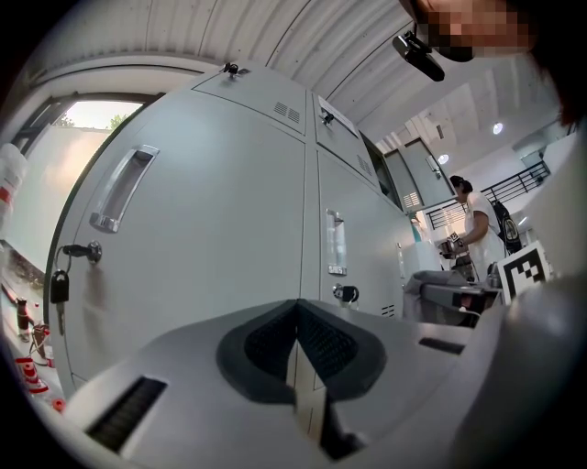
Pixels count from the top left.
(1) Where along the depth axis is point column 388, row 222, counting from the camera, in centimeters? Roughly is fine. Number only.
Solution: 37
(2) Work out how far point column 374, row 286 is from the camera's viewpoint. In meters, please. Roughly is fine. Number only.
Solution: 0.25
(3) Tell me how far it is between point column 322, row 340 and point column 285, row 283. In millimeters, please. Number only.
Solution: 87
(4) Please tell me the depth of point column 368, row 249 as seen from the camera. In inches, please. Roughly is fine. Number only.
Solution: 10
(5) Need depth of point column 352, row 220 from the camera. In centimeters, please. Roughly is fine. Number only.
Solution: 26
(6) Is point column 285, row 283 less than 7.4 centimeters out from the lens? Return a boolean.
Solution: False
